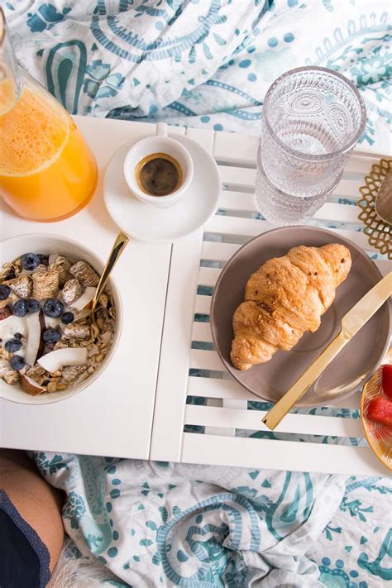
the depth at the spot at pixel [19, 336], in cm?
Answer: That's 72.9 cm.
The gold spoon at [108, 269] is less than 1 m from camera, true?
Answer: yes
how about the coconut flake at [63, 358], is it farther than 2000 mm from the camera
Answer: no
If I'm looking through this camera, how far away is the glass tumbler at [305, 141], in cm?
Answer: 80.3 cm.
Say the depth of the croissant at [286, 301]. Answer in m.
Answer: Its depth is about 0.718 m.
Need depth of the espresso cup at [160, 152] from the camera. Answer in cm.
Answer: 76.1 cm from the camera.
